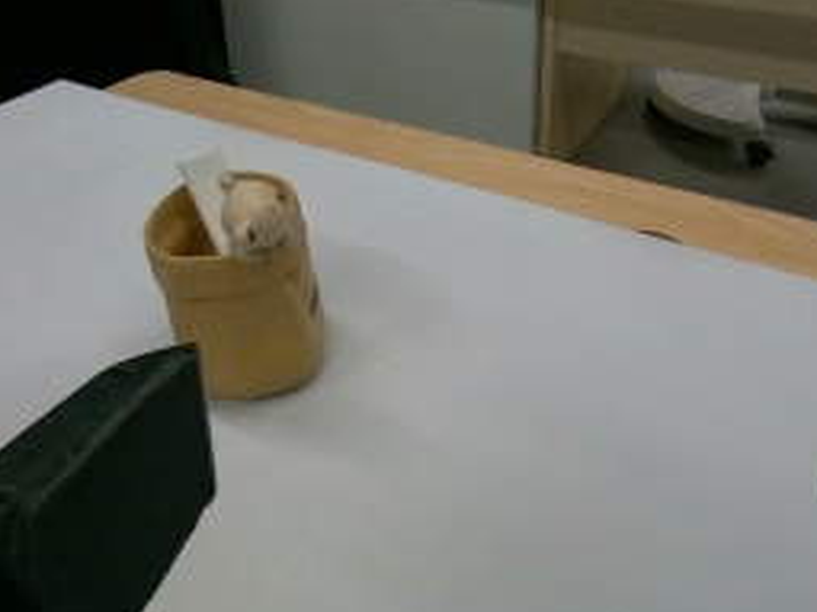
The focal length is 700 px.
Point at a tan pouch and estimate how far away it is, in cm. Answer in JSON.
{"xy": [245, 309], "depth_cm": 29.0}
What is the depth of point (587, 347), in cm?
34.3
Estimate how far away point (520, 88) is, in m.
1.53
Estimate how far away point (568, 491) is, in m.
0.28
